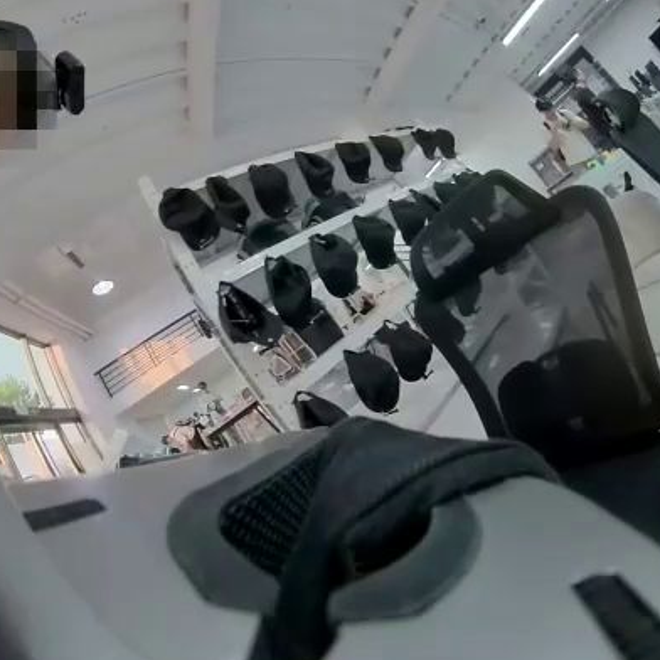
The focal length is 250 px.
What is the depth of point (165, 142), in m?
1.532
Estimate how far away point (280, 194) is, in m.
0.947
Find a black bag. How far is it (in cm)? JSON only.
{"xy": [244, 317], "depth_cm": 75.4}
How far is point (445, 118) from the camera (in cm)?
372.2
